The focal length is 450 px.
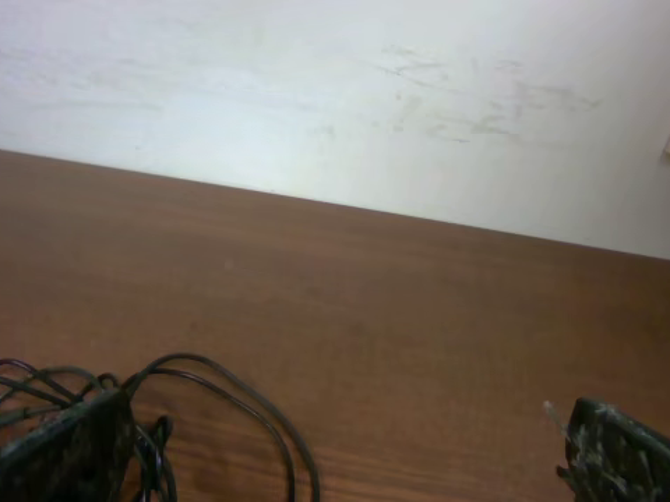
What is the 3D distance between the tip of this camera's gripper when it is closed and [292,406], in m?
0.235

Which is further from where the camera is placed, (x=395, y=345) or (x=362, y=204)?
(x=362, y=204)

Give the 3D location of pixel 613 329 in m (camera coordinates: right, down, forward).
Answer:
(0.278, 0.079, 0.438)

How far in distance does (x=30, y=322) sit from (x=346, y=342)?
0.819ft

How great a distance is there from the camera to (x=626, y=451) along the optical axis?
2.89 inches

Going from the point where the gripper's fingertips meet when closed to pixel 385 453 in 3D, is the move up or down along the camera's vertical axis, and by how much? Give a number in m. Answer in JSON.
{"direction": "down", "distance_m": 0.096}

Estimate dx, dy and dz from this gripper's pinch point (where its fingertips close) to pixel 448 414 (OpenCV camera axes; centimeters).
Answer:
(7.8, 8.3, 22.7)

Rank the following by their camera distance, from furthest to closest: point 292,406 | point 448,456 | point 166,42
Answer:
point 166,42
point 292,406
point 448,456

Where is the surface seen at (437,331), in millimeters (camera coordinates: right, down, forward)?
(93, 72, 406)

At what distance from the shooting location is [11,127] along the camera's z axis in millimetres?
655

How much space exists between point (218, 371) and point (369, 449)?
123 millimetres

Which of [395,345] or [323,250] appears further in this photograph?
[323,250]

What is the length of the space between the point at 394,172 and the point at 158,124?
325 millimetres

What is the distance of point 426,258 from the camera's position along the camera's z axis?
20.63 inches

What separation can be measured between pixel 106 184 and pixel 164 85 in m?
0.150

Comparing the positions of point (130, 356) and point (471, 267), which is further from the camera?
point (471, 267)

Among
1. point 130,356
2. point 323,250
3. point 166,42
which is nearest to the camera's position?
point 130,356

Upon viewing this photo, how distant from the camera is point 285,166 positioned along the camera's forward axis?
623 mm

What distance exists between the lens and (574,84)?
1.706 ft

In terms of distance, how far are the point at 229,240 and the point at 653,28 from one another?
0.526 meters

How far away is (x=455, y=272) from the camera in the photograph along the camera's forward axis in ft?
1.658

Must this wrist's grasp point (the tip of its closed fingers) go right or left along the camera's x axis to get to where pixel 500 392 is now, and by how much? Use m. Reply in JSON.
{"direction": "right", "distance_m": 0.125}

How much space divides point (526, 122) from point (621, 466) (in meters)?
0.546

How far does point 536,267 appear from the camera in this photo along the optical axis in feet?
1.764

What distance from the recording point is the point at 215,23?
0.550 meters

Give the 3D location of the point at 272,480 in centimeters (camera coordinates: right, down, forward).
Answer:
(-3.6, 13.5, 26.6)

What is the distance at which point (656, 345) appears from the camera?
42.2cm
